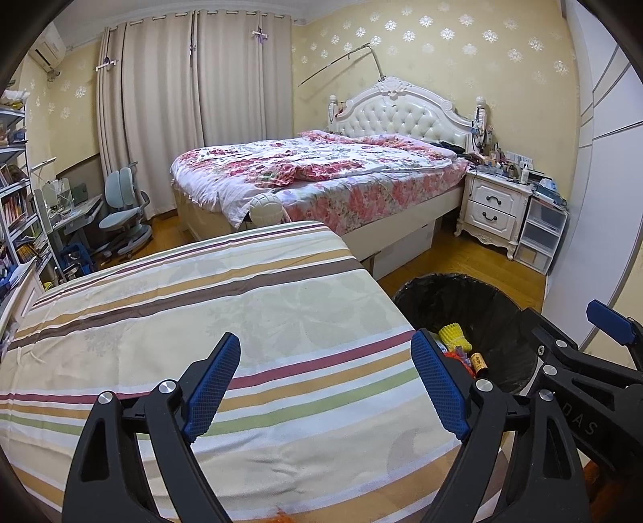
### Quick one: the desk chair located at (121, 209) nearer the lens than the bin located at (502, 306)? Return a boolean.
false

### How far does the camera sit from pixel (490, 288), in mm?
399 millimetres

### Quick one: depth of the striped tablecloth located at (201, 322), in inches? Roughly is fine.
10 inches

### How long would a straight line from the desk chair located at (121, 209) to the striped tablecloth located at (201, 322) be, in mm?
2531 millimetres

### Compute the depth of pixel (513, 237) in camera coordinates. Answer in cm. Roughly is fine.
142 centimetres

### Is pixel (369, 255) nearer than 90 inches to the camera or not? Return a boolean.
true

